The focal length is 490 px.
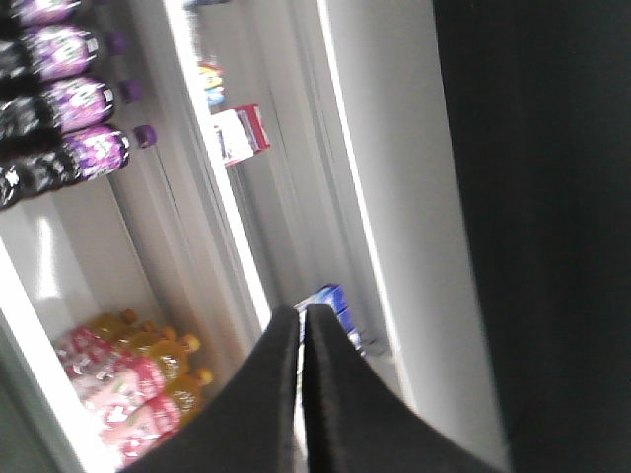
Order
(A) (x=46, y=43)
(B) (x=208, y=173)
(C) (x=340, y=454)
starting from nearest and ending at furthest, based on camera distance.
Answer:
(C) (x=340, y=454)
(A) (x=46, y=43)
(B) (x=208, y=173)

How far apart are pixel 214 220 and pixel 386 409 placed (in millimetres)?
732

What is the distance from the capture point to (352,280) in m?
1.036

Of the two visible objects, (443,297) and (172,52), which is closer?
(172,52)

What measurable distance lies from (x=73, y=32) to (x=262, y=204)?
1.941 ft

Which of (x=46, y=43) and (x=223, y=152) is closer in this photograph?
(x=46, y=43)

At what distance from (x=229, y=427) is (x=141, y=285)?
1.051 meters

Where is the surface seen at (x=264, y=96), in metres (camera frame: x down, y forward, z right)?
(-0.253, 1.019, -0.081)

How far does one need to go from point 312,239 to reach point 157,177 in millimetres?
372

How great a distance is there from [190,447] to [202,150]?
70.0cm

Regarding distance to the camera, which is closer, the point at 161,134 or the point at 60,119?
the point at 60,119

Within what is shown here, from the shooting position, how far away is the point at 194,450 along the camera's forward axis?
0.062 meters

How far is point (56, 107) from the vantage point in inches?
23.89

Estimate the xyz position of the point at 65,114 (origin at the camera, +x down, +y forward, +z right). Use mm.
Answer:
(-129, 617, -298)

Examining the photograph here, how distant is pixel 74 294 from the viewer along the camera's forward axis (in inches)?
40.68

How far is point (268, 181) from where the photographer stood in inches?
43.27

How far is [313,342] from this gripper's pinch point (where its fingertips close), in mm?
26

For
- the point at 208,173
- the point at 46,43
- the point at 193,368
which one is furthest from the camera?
the point at 193,368

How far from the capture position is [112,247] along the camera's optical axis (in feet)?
3.372

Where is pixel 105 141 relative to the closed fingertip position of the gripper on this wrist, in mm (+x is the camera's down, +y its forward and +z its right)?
(-134, 552, -272)

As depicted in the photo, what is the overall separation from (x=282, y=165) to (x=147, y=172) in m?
0.303

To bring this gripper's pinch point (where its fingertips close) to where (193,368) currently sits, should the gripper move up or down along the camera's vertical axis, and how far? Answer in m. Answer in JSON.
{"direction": "down", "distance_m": 0.270}

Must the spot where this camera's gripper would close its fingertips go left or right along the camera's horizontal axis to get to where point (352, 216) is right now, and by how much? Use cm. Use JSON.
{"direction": "right", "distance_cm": 9.6}

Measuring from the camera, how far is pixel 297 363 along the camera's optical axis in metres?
0.090

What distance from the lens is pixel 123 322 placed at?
1043mm

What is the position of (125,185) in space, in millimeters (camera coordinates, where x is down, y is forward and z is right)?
(-61, 954, -346)

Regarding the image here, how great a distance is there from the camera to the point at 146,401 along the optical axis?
0.795 meters
